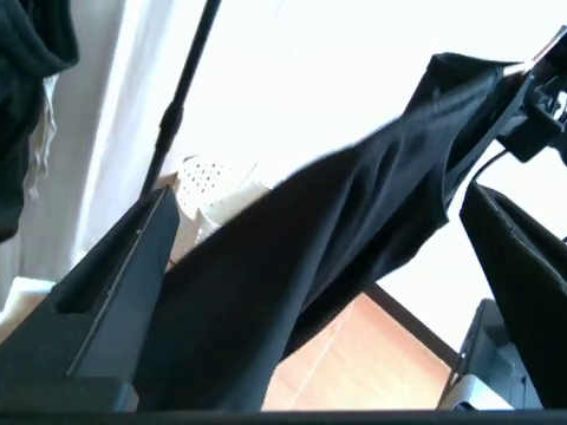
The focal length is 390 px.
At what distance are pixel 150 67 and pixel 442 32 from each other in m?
1.003

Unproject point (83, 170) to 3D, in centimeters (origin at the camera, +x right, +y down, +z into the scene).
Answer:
(-45.8, -9.6, 88.9)

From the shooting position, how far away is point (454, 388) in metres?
0.505

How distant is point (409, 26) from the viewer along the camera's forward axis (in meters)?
1.339

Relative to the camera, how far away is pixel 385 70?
1.436m

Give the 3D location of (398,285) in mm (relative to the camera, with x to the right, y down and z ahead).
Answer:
(526, 331, 1740)

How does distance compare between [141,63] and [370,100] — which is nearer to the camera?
[141,63]

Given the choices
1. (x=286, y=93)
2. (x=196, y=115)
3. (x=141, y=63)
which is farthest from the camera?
(x=286, y=93)

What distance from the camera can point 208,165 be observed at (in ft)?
4.889

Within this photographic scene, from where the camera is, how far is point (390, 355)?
1.625 meters

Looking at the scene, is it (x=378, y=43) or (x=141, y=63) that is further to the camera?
(x=378, y=43)

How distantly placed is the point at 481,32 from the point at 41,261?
1.551 metres

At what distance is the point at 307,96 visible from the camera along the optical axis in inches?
62.75

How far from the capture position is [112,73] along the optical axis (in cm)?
74.6

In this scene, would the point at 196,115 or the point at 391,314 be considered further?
the point at 391,314

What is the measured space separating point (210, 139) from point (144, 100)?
0.431m

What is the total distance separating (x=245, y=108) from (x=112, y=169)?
523 millimetres

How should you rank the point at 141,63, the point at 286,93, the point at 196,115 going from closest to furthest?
the point at 141,63 → the point at 196,115 → the point at 286,93

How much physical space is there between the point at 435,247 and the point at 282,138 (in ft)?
2.643

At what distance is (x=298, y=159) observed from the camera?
173.0 cm

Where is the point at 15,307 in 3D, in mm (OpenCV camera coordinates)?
(-766, 272, 1113)

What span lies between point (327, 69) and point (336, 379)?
3.916 feet

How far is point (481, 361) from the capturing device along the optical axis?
1.766ft
